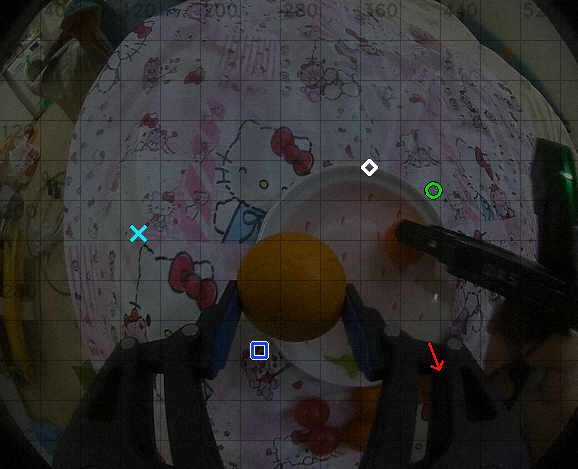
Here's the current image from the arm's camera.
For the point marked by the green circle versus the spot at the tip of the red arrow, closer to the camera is the spot at the tip of the red arrow.
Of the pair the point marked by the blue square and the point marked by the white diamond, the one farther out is the point marked by the white diamond.
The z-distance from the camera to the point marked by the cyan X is 15.3 cm.
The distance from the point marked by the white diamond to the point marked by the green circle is 10.2 cm.
